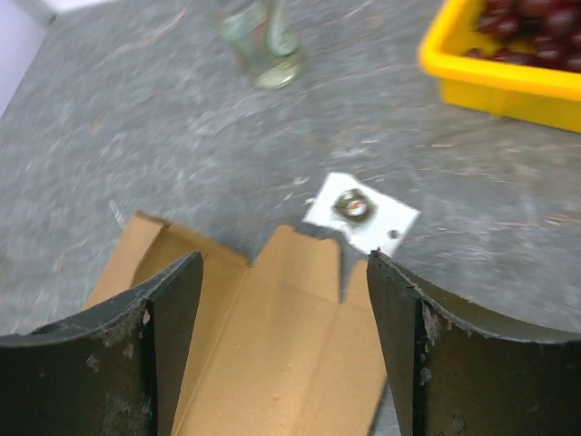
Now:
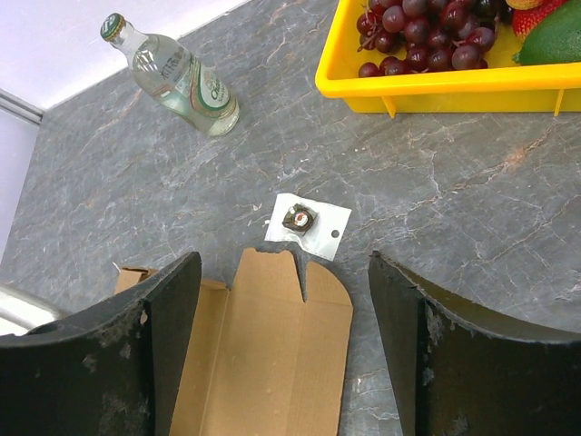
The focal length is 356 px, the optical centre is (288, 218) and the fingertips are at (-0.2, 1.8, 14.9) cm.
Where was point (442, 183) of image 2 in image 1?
[539, 208]
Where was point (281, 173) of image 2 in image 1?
[338, 150]
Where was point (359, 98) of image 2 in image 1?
[464, 84]
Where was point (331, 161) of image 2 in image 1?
[404, 150]
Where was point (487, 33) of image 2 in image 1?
out of view
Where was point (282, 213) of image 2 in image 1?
[333, 196]
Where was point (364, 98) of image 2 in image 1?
[471, 86]
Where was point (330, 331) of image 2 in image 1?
[368, 345]
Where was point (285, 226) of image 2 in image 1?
[335, 211]
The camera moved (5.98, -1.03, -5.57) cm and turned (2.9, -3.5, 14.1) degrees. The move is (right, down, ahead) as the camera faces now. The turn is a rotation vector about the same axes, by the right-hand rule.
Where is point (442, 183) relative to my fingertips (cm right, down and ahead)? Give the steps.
Match in image 1: (539, 208)
Lens distortion: small
Without the rotation = (539, 208) rotated by (-2.9, 3.5, -14.1) degrees = (563, 160)
Disparity in x = 563 − 442 = 121 px
Pixels from centre = 563 − 288 = 275 px
Depth = (focal length × move right − pixels from centre × move ahead) / disparity = (356 × 5.98 − 275 × (-5.57)) / 121 = (2128.88 − (-1531.75)) / 121 = 3660.63 / 121 = 30.3 cm
Right of the camera = (x − centre x) × depth / focal length = (442 − 288) × 30.3 / 356 = 13.1 cm
Down from the camera = (y − centre y) × depth / focal length = (183 − 218) × 30.3 / 356 = -3.0 cm
Offset = (right, down, depth) − fingertips = (13.1, -3.0, 30.3) − (-0.2, 1.8, 14.9) = (13.3, -4.8, 15.4) cm
Would the fingertips close on that exact spot? no
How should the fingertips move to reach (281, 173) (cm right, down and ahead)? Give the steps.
Match in image 1: (338, 150)
Lens distortion: small
Without the rotation = (338, 150) rotated by (-2.9, 3.5, -14.1) degrees = (344, 155)
Disparity in x = 344 − 281 = 63 px
Pixels from centre = 344 − 288 = 56 px
Depth = (focal length × move right − pixels from centre × move ahead) / disparity = (356 × 5.98 − 56 × (-5.57)) / 63 = (2128.88 − (-311.92)) / 63 = 2440.8 / 63 = 38.7 cm
Right of the camera = (x − centre x) × depth / focal length = (281 − 288) × 38.7 / 356 = -0.8 cm
Down from the camera = (y − centre y) × depth / focal length = (173 − 218) × 38.7 / 356 = -4.9 cm
Offset = (right, down, depth) − fingertips = (-0.8, -4.9, 38.7) − (-0.2, 1.8, 14.9) = (-0.6, -6.7, 23.8) cm
Would the fingertips close on that exact spot? no
